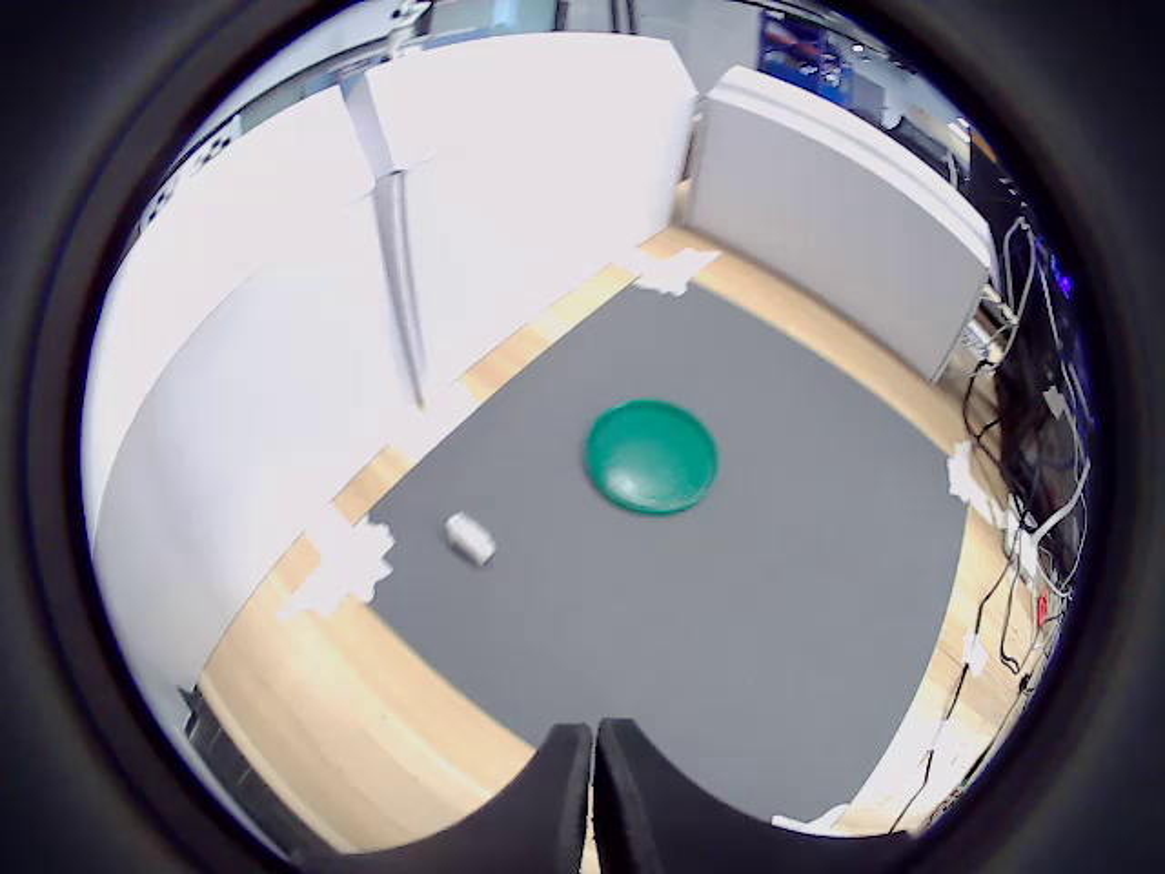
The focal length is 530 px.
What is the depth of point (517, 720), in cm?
23.7
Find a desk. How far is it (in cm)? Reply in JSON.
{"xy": [366, 712], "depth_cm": 22.7}
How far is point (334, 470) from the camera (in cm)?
29.0
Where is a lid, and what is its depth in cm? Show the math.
Position in the image: (654, 457)
Endpoints: (587, 457), (719, 457)
Size in the image = 719 - 587 = 132 px
Physical size ≈ 8.6 cm
Distance = focal length * physical size / size in the image = 530 * 8.6 / 132 = 34.5 cm
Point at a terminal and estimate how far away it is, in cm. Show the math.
Position in the image: (470, 539)
Endpoints: (446, 519), (491, 557)
Size in the image = sqrt((491 - 446)^2 + (557 - 519)^2) = 59 px
Physical size ≈ 3.2 cm
Distance = focal length * physical size / size in the image = 530 * 3.2 / 59 = 28.7 cm
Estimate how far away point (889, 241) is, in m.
0.34
